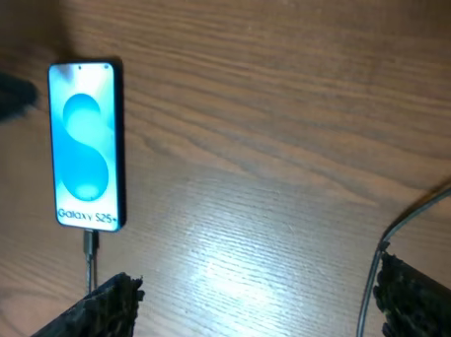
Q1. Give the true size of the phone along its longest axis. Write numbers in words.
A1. Sixteen centimetres

